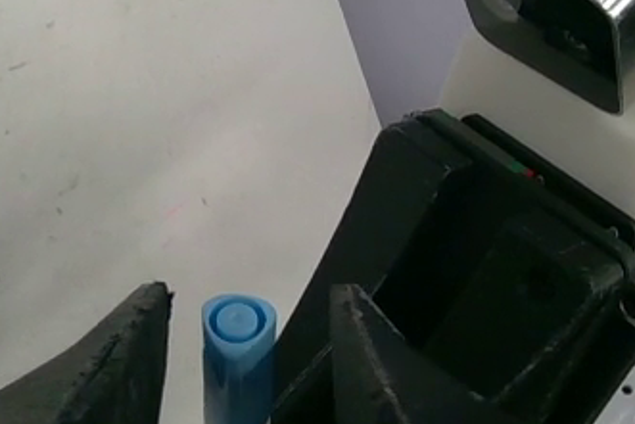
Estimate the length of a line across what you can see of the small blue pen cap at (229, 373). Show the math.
Physical size ≈ 1.2 cm
Edge pixels: (204, 373), (271, 373)
Size in the image = 271 − 204 = 67 px
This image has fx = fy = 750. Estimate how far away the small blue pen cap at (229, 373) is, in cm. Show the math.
Depth = focal length × physical size ÷ size in the image = 750 × 1.2 ÷ 67 = 13.4 cm
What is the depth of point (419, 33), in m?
0.713
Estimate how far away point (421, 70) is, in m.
0.727
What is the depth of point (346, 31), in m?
0.680
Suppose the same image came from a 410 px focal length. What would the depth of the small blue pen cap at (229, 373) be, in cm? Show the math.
Depth = focal length × physical size ÷ size in the image = 410 × 1.2 ÷ 67 = 7.3 cm
